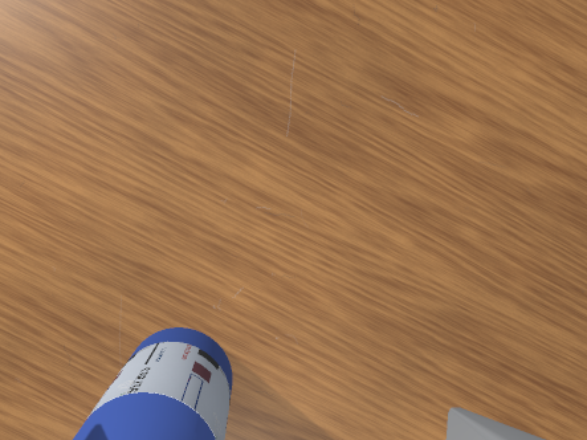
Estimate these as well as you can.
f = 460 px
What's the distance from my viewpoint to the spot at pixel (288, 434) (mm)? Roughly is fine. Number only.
184
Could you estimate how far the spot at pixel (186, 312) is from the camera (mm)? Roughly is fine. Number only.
176
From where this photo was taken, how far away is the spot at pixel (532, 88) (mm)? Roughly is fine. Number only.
175
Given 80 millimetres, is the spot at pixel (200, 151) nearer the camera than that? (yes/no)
no
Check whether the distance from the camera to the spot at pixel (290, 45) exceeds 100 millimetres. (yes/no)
yes
